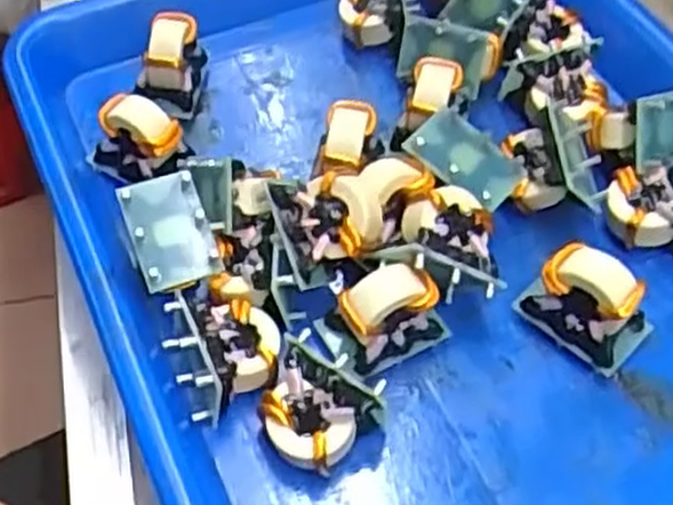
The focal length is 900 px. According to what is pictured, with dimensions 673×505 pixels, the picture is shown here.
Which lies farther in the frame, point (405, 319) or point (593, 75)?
point (593, 75)

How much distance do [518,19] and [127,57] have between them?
165mm

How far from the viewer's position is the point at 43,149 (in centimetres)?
32.6

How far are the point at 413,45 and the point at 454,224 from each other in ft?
0.340

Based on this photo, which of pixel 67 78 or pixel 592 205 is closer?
pixel 592 205

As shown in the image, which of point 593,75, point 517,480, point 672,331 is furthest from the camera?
point 593,75

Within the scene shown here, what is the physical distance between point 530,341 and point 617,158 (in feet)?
0.264

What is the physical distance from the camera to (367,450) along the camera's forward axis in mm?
289

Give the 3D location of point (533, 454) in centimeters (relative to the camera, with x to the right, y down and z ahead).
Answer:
(6.2, 6.4, 29.1)

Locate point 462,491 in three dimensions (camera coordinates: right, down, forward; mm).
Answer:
(38, 74, 281)

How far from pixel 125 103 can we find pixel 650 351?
20.6 cm

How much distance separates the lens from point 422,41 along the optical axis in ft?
1.207

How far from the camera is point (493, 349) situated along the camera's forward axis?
1.024ft

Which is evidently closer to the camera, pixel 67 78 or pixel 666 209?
pixel 666 209

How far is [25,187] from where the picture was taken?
1.180 m

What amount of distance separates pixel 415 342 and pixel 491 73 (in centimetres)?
13.1

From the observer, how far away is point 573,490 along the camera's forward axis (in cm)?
28.5

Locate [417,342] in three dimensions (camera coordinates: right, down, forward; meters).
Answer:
(0.027, 0.030, 0.302)

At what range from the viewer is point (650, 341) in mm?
311

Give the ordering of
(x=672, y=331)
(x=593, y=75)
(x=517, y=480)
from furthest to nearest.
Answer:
(x=593, y=75)
(x=672, y=331)
(x=517, y=480)

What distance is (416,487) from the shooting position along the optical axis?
0.280m

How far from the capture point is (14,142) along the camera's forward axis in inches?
44.60

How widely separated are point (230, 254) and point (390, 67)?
0.125 m
